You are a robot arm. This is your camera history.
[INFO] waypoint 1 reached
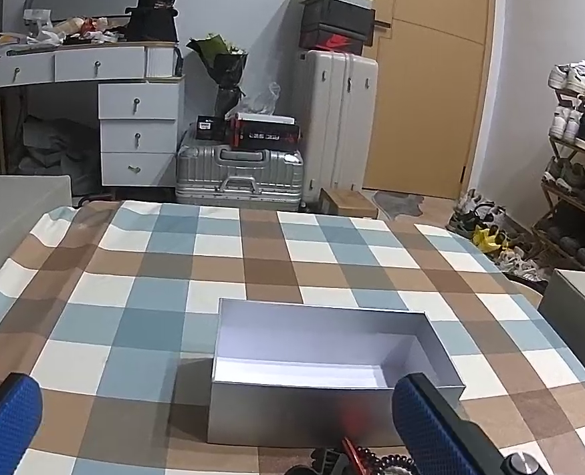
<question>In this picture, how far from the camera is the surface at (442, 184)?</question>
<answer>Close to 249.3 cm.</answer>
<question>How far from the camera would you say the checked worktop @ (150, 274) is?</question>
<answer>It's roughly 46.2 cm from the lens.</answer>
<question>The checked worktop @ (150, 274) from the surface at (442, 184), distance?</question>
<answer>Approximately 235.6 cm.</answer>
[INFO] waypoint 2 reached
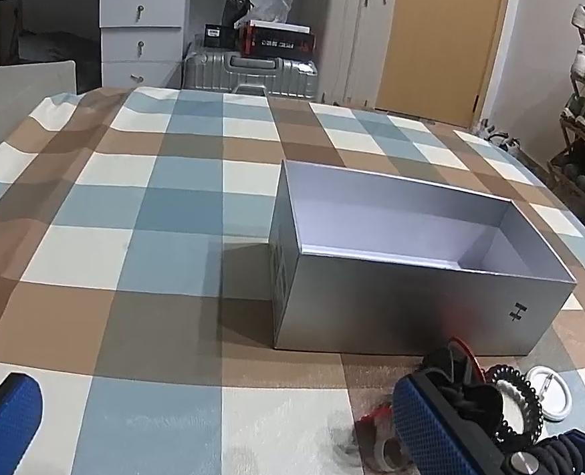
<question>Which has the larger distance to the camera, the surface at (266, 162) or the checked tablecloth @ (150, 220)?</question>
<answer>the surface at (266, 162)</answer>
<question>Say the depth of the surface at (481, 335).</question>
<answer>Roughly 22.3 cm from the viewpoint.</answer>
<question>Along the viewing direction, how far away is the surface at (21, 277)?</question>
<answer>The surface at (21, 277) sits about 21.4 cm away.</answer>
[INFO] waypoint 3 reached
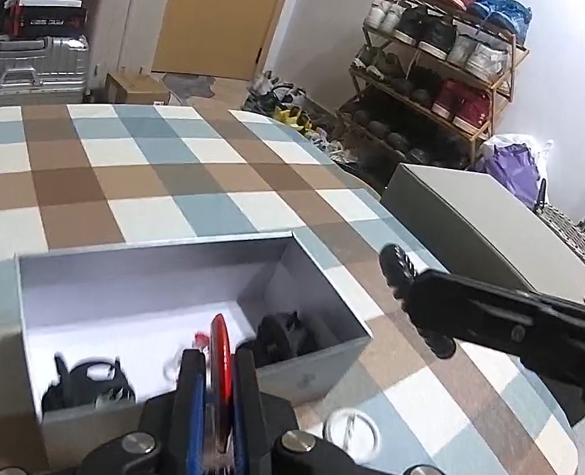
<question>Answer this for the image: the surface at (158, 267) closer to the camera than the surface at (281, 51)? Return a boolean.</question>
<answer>True</answer>
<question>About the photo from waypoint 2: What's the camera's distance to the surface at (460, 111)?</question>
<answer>233.7 cm from the camera.</answer>
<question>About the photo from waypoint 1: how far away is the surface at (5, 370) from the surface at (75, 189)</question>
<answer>Roughly 165.1 cm in a straight line.</answer>
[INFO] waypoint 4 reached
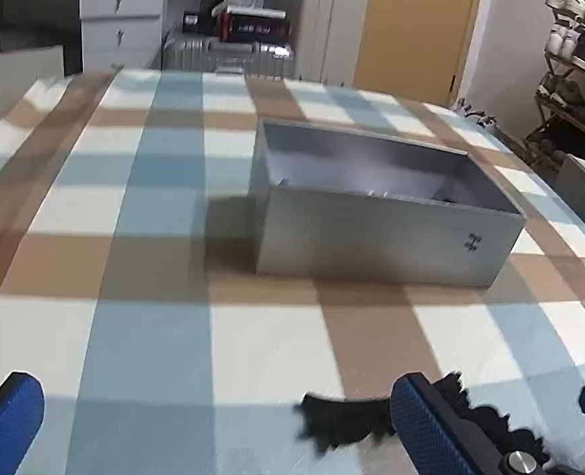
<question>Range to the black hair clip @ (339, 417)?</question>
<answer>I'd say 17.7 cm.</answer>
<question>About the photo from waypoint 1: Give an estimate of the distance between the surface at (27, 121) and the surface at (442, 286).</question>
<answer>~199.8 cm</answer>
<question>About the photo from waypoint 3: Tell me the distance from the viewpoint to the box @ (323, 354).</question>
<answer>20.9 cm.</answer>
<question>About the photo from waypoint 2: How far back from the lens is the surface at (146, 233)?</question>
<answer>Around 27.5 cm.</answer>
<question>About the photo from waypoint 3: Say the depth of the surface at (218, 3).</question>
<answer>I'd say 200.8 cm.</answer>
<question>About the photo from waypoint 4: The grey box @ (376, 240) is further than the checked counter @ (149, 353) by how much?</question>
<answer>Close to 5.7 cm.</answer>
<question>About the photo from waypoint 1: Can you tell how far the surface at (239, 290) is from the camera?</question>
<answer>Roughly 46.2 cm from the viewpoint.</answer>
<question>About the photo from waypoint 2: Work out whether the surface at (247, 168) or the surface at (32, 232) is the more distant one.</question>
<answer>Looks like the surface at (247, 168).</answer>
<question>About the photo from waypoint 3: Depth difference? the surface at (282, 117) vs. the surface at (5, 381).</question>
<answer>154.8 cm behind.</answer>
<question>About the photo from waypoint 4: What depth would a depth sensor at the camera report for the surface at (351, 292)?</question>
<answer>I'd say 25.6 cm.</answer>
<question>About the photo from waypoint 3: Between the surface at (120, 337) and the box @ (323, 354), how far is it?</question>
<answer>About 12.8 cm.</answer>
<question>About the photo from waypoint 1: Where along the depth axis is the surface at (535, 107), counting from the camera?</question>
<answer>That's 192.6 cm.</answer>
